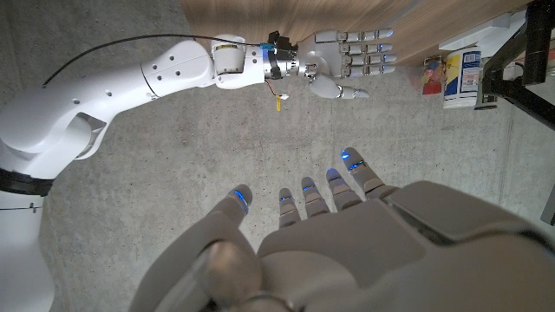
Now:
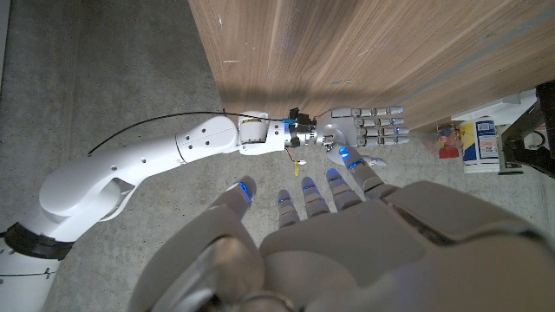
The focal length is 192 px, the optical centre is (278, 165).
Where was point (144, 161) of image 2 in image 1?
[109, 94]
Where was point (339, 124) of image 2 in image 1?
[323, 51]
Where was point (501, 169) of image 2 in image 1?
[478, 103]
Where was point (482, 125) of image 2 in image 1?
[469, 56]
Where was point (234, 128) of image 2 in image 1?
[206, 56]
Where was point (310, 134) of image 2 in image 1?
[292, 63]
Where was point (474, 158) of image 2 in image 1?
[455, 92]
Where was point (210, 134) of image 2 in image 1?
[179, 63]
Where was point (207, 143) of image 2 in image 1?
[178, 73]
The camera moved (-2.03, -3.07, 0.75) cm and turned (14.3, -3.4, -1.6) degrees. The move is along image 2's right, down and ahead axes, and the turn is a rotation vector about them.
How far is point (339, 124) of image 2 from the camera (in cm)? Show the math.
In image 1: (323, 51)
Lens distortion: small, but non-square pixels can throw off triangulation
Estimated depth ≈ 44.0 cm
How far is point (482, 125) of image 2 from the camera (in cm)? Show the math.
In image 1: (469, 56)
Lens distortion: small, but non-square pixels can throw off triangulation
Estimated depth ≈ 80.2 cm
